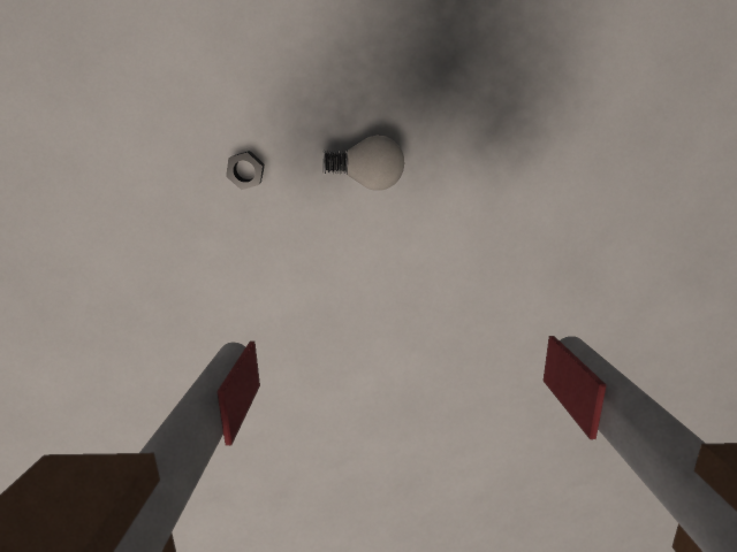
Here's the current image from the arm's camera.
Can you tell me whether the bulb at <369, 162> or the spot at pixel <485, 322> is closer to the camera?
The bulb at <369, 162>, by the look of it.
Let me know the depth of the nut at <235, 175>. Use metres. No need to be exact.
Roughly 0.22 m from the viewpoint.
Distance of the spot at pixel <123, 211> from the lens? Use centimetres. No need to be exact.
23 cm from the camera.
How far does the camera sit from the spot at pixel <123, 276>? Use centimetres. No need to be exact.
25 cm or so.
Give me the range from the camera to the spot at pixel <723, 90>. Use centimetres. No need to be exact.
25 cm from the camera.
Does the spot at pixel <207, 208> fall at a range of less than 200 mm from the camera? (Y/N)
N.
